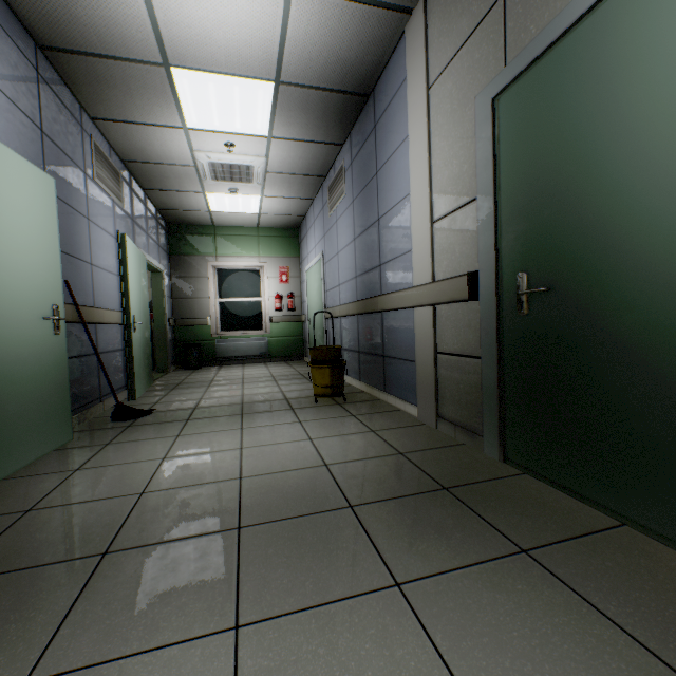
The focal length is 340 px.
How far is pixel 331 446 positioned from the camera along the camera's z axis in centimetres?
238

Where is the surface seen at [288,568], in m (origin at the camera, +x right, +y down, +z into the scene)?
(-0.17, 0.81, 1.19)

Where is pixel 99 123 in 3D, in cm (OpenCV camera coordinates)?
(-275, -248, 391)

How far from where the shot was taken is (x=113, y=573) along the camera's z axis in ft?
3.94

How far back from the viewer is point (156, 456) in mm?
2309

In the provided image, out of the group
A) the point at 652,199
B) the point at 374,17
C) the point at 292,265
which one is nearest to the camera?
the point at 652,199

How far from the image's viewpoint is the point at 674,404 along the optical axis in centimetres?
117

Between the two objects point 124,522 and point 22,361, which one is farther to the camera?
point 22,361

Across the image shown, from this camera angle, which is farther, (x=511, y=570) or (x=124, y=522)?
(x=124, y=522)

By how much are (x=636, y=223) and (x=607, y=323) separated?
0.39 metres

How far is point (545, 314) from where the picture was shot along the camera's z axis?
1.66 meters

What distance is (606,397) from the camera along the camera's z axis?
1396mm

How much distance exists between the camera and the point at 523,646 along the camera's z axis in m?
0.87

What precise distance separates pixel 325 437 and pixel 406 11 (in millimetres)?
3400

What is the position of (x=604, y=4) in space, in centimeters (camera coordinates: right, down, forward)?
(105, -131, 133)

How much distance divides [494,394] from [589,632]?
1223 mm

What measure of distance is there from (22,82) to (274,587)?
391 centimetres

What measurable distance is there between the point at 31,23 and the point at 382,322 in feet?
12.5

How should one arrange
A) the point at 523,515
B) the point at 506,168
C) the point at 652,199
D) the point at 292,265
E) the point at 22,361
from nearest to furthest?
the point at 652,199, the point at 523,515, the point at 506,168, the point at 22,361, the point at 292,265

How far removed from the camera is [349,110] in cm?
386

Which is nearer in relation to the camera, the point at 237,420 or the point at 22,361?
the point at 22,361

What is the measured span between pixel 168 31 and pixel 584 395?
3.90 m

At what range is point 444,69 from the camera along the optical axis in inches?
93.3
